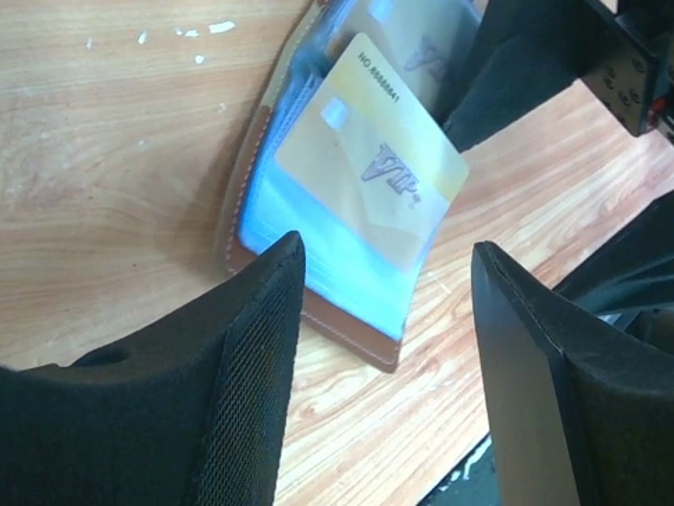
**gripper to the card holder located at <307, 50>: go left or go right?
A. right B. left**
B

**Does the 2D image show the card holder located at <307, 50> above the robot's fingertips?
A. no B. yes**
B

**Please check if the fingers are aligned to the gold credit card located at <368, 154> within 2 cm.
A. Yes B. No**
B

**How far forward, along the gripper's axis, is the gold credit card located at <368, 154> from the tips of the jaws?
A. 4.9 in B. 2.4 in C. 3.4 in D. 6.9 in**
B

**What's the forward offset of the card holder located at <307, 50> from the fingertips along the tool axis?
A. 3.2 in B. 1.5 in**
A

